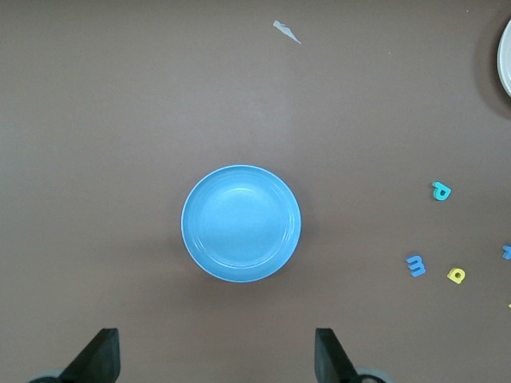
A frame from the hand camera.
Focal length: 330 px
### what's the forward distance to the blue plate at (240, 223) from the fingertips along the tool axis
Around 406 mm to go.

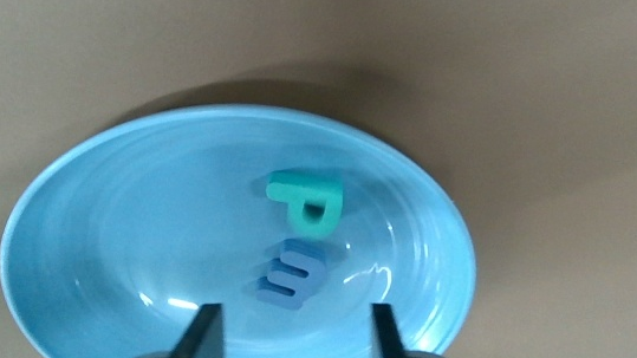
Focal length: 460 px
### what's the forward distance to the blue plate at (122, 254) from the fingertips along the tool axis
Around 40 mm to go.

